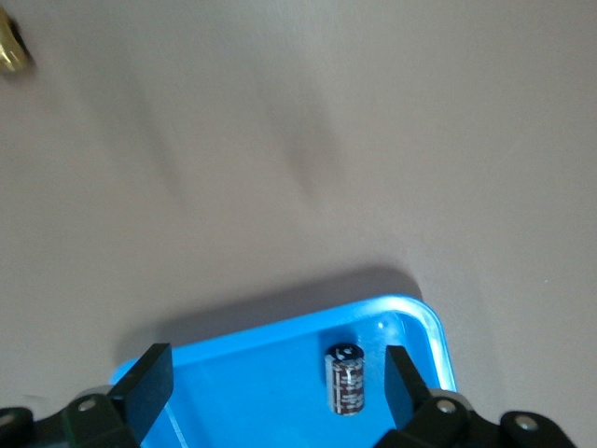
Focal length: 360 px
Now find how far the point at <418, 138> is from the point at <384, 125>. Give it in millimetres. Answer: Roughly 26 mm in a straight line.
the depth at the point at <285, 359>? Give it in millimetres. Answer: Looks like 300 mm.
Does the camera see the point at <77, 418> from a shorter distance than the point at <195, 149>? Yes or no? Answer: yes
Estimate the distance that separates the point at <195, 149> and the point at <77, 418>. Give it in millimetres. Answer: roughly 202 mm
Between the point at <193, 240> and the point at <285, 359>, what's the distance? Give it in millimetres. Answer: About 124 mm, straight-line.
